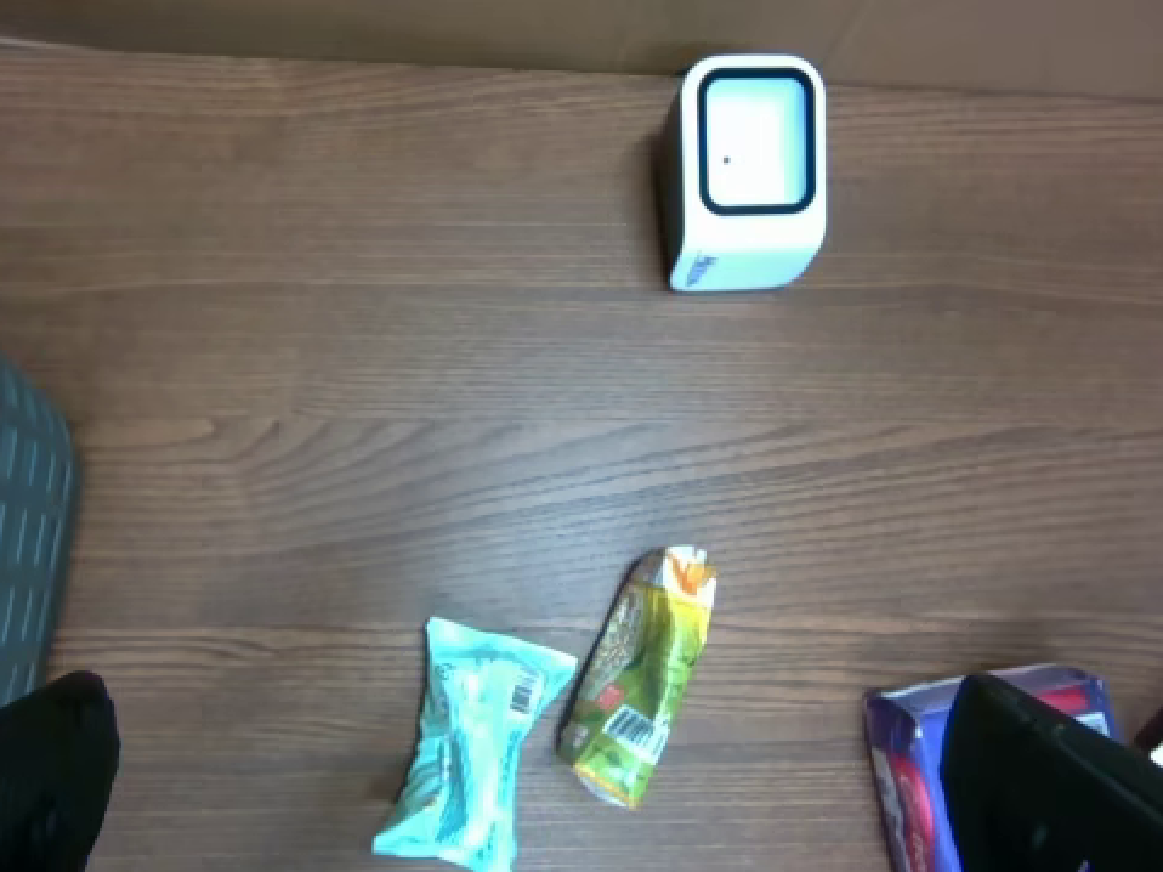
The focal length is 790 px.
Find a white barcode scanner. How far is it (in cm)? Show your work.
Location: (741, 156)
Endpoints: (741, 57), (741, 290)
Apparent size = 290 - 57 = 233 px
Physical size ≈ 13.9 cm
Depth = focal length * physical size / apparent size = 790 * 13.9 / 233 = 47.1 cm
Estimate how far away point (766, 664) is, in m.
0.476
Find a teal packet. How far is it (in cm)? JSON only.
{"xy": [498, 676], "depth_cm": 43.2}
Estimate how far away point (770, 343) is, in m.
0.522
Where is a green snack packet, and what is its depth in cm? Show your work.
Location: (622, 717)
Endpoints: (590, 791), (692, 546)
Apparent size = sqrt((692 - 590)^2 + (791 - 546)^2) = 265 px
Physical size ≈ 13.9 cm
Depth = focal length * physical size / apparent size = 790 * 13.9 / 265 = 41.4 cm
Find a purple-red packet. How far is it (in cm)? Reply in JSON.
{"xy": [904, 712], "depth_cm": 43.4}
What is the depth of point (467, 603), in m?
0.468
